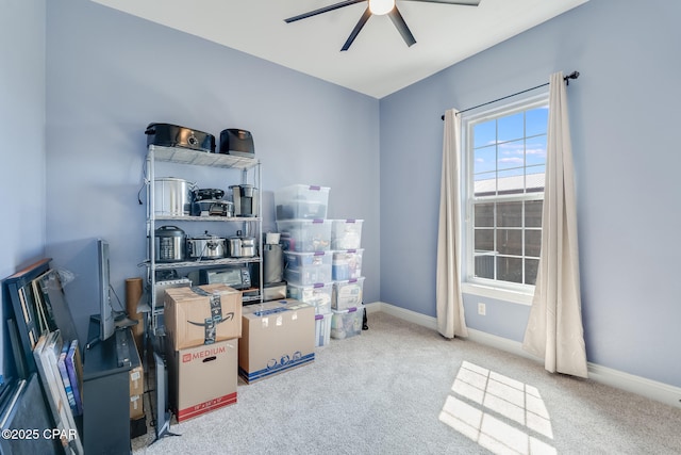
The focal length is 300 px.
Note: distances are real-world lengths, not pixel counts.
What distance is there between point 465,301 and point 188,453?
2.72 meters

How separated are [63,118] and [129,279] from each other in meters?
1.33

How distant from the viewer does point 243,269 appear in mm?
2820

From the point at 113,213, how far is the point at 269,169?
147cm

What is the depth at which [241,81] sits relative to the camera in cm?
311

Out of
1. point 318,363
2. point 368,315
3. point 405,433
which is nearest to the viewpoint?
point 405,433

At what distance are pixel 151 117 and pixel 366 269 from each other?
2944 millimetres

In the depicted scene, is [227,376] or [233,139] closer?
[227,376]

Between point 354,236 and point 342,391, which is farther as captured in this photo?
point 354,236

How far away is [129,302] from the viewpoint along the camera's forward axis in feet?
8.07

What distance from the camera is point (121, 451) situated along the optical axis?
1527mm

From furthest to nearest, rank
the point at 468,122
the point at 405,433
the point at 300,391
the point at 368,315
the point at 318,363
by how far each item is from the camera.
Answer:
the point at 368,315 > the point at 468,122 > the point at 318,363 > the point at 300,391 > the point at 405,433

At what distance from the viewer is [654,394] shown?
2.08m

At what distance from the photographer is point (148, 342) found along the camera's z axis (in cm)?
243

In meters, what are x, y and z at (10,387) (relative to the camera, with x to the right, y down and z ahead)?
(-1.40, 0.67, 1.27)

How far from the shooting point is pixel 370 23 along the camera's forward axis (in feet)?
8.81

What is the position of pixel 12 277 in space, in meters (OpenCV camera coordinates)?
(-1.62, 0.25, 1.49)

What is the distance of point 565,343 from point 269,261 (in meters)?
2.61

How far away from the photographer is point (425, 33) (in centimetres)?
278

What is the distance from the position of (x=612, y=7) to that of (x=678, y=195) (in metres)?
1.47

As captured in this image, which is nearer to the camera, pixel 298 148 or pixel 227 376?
pixel 227 376

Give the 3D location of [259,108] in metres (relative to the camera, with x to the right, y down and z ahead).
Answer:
(-0.87, -1.28, 3.24)

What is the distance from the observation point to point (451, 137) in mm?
3223
